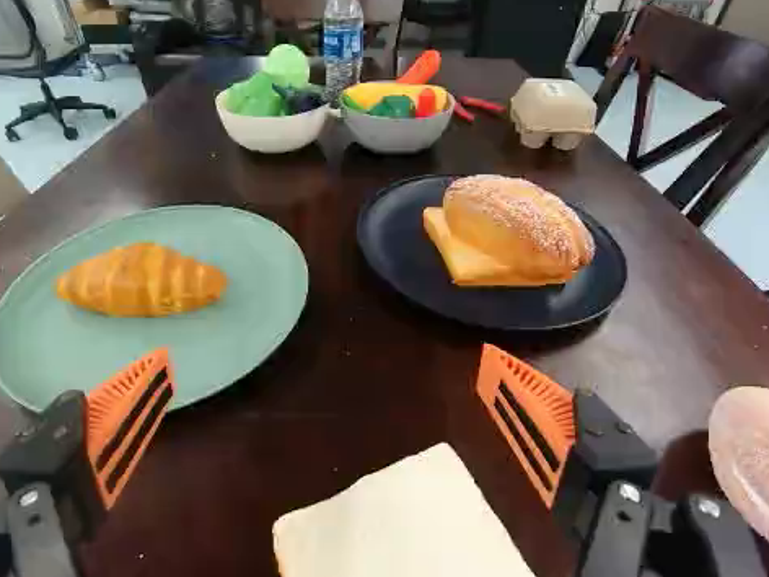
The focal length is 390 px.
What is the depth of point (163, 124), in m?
0.66
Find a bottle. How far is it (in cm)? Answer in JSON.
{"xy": [341, 25], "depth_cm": 58.8}
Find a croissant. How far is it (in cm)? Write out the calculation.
Pixel: (139, 281)
Opposite edges: (59, 279), (225, 279)
Span in the image = 225 − 59 = 166 px
Physical span ≈ 13.8 cm
Distance from the camera = focal length × physical span ÷ span in the image = 390 × 13.8 ÷ 166 = 32.4 cm
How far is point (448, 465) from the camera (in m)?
0.22
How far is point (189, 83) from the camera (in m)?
0.82
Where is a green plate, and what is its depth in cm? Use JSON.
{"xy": [48, 347], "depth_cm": 30.0}
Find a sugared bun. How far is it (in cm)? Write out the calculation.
Pixel: (509, 217)
Opposite edges: (452, 184), (585, 264)
Span in the image = √((585 − 452)² + (264 − 184)²) = 155 px
Physical span ≈ 13.1 cm
Distance from the camera = focal length × physical span ÷ span in the image = 390 × 13.1 ÷ 155 = 33.0 cm
